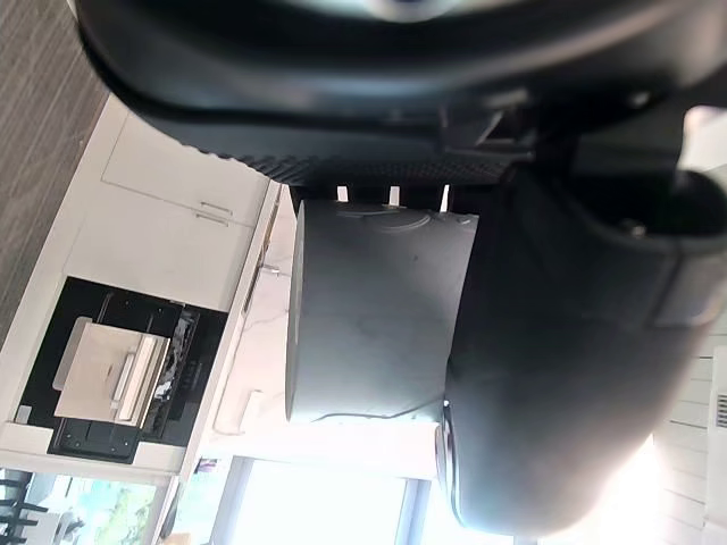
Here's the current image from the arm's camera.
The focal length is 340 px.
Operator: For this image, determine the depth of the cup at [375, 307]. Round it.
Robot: The cup at [375, 307] sits about 8 centimeters away.
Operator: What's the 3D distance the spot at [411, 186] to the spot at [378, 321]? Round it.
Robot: roughly 4 centimeters
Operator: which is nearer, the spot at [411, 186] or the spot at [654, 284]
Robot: The spot at [654, 284] is closer.
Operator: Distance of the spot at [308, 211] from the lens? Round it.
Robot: 9 centimeters from the camera.
